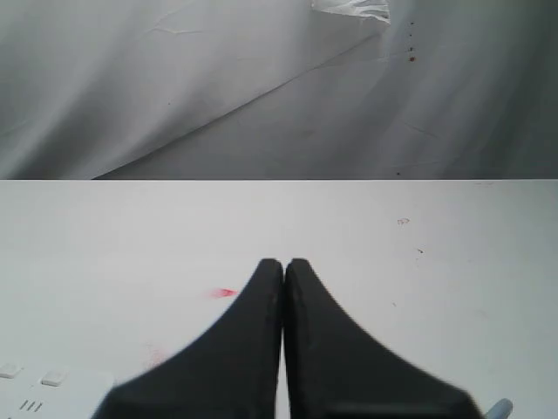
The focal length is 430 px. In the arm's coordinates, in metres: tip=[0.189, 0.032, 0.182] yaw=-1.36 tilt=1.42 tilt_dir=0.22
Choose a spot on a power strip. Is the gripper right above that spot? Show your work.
Power strip: at (51, 390)
Spot straight below the gripper: below the image
Offset right in the image ≈ -0.174 m
Offset up in the image ≈ 0.113 m
Image right, in the arm's axes = (cos(yaw), sin(yaw)) = (cos(-1.36), sin(-1.36)) = (0.209, -0.978)
Image up, in the arm's axes = (-sin(yaw), cos(yaw)) = (0.978, 0.209)
Move = offset right × image right + offset up × image up = -0.174 × (0.209, -0.978) + 0.113 × (0.978, 0.209) = (0.074, 0.194) m
Goal = tip + move = (0.189, 0.032) + (0.074, 0.194) = (0.263, 0.226) m
Length of the move = √(0.074² + 0.194²) = 0.208 m
Lined up (within 0.02 m)? 0.208 ≥ 0.02, so no
